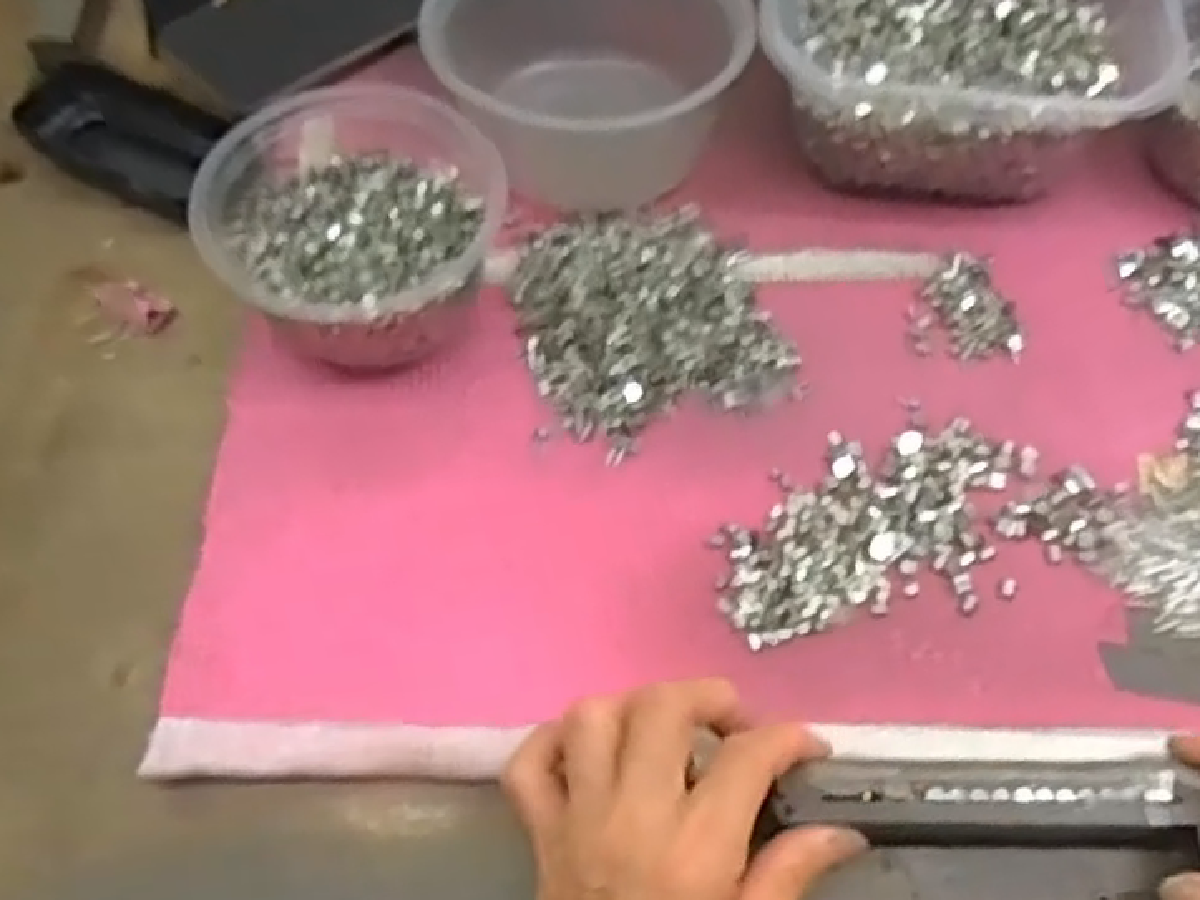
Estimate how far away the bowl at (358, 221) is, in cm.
45.9
